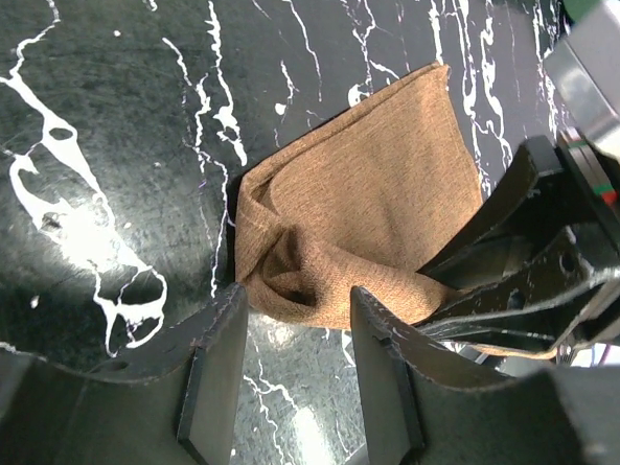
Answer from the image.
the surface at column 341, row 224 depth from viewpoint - 9 in.
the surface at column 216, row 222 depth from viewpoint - 7 in.
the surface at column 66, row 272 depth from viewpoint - 5 in.
